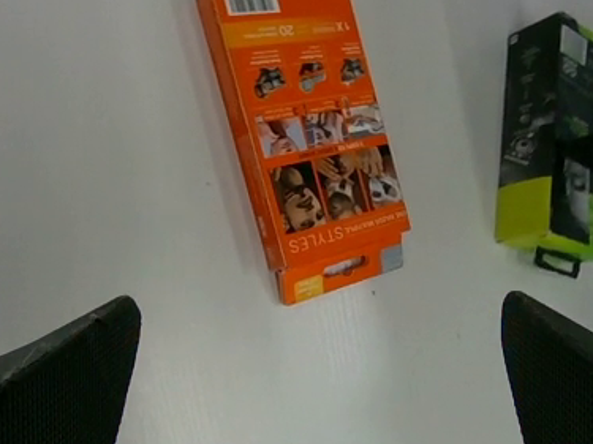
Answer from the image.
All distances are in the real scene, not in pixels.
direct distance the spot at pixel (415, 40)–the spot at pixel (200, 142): 20 cm.
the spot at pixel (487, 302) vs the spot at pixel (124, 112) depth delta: 12 cm.
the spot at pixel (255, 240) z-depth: 38 cm.
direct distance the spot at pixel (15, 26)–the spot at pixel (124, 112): 7 cm.
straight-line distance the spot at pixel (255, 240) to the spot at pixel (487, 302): 20 cm.
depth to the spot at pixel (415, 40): 47 cm.
